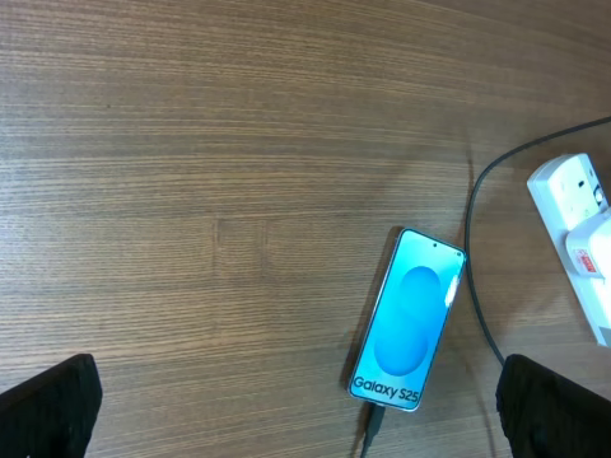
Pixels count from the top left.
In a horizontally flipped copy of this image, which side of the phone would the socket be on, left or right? Left.
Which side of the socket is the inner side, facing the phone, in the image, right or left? Left.
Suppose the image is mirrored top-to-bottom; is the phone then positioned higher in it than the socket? Yes.
